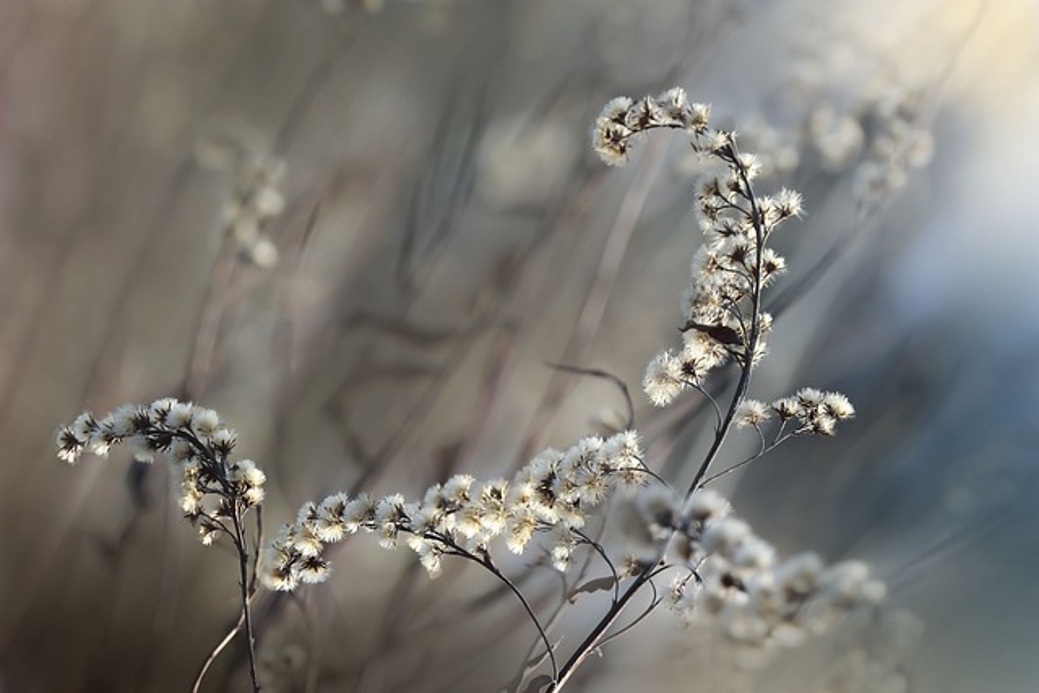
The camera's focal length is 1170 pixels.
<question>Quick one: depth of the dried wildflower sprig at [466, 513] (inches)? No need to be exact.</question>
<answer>12</answer>
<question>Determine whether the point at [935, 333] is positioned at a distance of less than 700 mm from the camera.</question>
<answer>Yep.</answer>
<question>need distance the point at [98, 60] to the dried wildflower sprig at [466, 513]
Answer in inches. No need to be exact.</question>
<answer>7</answer>
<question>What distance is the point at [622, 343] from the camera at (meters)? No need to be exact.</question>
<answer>0.36</answer>
